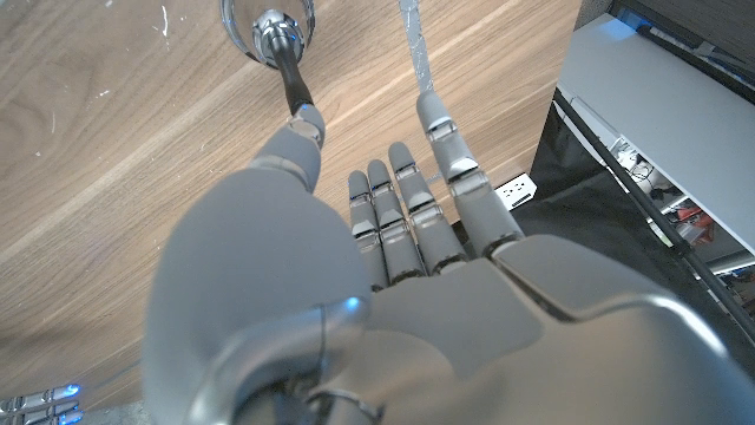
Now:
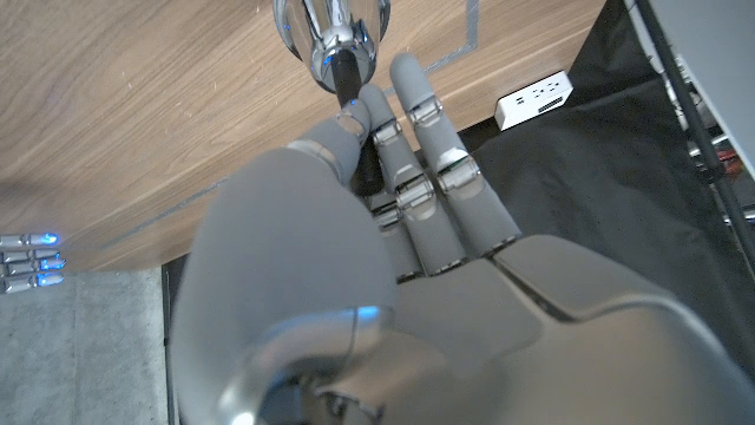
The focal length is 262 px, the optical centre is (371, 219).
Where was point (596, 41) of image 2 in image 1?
[546, 145]
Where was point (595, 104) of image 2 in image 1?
[559, 196]
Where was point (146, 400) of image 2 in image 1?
out of view
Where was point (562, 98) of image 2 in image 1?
[530, 194]
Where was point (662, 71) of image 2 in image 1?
[606, 165]
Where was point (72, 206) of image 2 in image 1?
[80, 351]
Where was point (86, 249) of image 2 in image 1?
[82, 390]
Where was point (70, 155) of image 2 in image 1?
[92, 308]
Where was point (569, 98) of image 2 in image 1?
[535, 194]
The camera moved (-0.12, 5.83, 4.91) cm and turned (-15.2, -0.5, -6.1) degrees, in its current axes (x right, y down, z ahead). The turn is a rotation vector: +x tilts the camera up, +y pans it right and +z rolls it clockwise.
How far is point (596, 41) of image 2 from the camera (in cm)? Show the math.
In image 1: (546, 145)
Lens distortion: small, but non-square pixels can throw off triangulation
Depth: about 60.6 cm
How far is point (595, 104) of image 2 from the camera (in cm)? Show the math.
In image 1: (559, 196)
Lens distortion: small, but non-square pixels can throw off triangulation
Depth: about 58.8 cm
